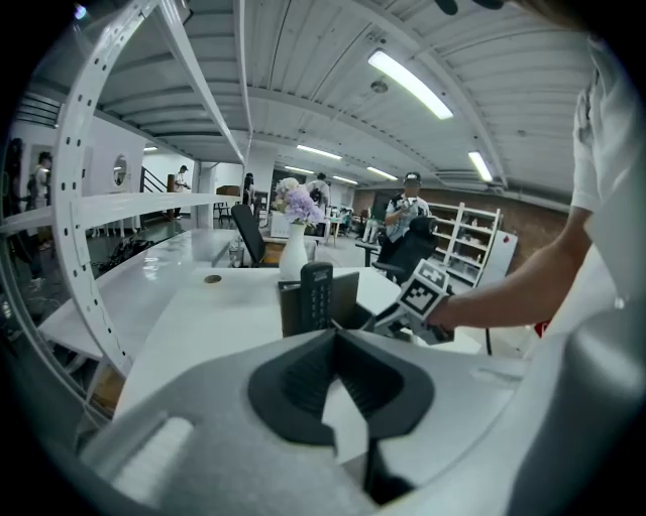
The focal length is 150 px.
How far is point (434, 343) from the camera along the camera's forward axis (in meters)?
0.248

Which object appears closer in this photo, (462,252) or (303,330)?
(303,330)

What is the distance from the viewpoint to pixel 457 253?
346.0cm

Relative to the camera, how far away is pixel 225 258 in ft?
3.921

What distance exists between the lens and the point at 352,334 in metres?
0.101

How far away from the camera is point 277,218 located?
1.472m

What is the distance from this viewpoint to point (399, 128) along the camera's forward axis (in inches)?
90.53

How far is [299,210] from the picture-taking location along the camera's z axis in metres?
0.424

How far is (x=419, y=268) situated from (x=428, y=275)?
0.067 feet

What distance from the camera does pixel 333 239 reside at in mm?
4494

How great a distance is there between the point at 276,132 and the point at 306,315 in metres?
4.776

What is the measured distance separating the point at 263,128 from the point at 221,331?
15.181 ft

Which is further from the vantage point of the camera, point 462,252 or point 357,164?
point 357,164

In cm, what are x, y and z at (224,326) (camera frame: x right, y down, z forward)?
(-23.2, 15.4, 28.2)

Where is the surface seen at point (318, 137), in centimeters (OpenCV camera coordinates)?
(-28.2, -310.4, 336.6)

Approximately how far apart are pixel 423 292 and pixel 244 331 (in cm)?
36.1

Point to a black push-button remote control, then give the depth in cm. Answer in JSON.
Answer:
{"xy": [317, 295], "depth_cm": 19.1}

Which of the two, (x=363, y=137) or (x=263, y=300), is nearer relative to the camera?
(x=263, y=300)
